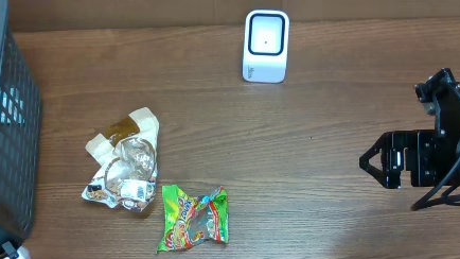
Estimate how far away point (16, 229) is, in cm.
64.5
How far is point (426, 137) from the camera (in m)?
0.559
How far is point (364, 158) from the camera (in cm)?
63.0
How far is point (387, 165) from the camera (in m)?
0.569
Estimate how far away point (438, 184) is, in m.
0.567
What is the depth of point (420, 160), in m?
0.555
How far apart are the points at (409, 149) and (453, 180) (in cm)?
6.2
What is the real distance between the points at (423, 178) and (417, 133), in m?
0.053
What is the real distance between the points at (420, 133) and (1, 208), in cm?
53.2
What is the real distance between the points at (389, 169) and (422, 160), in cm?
3.7
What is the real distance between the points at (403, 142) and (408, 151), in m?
0.012
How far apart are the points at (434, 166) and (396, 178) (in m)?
0.043
